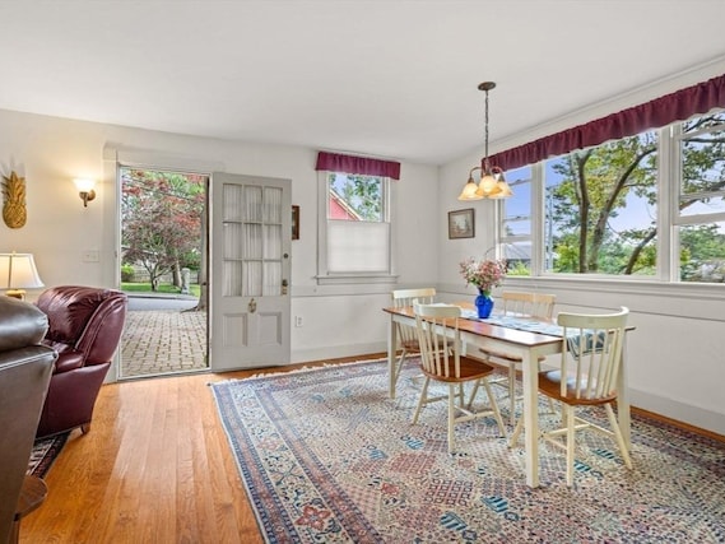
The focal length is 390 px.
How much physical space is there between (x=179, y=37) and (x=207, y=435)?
249cm

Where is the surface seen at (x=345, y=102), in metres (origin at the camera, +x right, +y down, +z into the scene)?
(-0.14, -1.40, 3.22)

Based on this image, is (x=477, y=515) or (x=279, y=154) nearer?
(x=477, y=515)

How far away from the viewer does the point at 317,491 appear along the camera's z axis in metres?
1.96

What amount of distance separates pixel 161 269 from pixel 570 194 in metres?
9.71

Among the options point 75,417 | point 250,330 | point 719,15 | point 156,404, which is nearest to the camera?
point 719,15

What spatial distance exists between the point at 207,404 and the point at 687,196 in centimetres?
395

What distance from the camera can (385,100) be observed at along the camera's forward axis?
10.4 feet

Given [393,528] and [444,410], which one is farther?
[444,410]

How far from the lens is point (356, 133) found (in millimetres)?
3967

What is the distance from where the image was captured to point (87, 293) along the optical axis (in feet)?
8.95

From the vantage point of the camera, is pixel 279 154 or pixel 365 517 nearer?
pixel 365 517

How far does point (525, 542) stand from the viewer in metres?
1.59

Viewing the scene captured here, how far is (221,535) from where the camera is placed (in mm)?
1646

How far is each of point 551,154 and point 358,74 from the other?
1996 mm

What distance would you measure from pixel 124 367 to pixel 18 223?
5.66 ft

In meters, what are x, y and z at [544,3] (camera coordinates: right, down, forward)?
(0.94, -1.38, 2.00)

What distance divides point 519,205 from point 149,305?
7659mm

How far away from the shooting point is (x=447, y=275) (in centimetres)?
512

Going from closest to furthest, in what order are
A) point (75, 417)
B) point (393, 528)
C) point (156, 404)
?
point (393, 528)
point (75, 417)
point (156, 404)

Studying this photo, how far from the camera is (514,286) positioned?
4.10 meters

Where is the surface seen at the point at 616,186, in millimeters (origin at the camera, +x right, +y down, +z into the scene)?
(2135, -719, 3274)

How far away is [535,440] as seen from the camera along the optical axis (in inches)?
79.0
